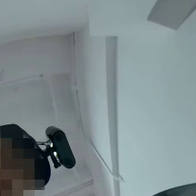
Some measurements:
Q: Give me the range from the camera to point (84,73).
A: About 1.329 m.
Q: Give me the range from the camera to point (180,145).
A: About 0.414 m.
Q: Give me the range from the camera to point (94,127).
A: About 1.368 m.
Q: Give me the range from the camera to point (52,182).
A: About 2.289 m.
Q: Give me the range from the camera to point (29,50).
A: About 1.474 m.
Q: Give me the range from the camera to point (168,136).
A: About 0.478 m.
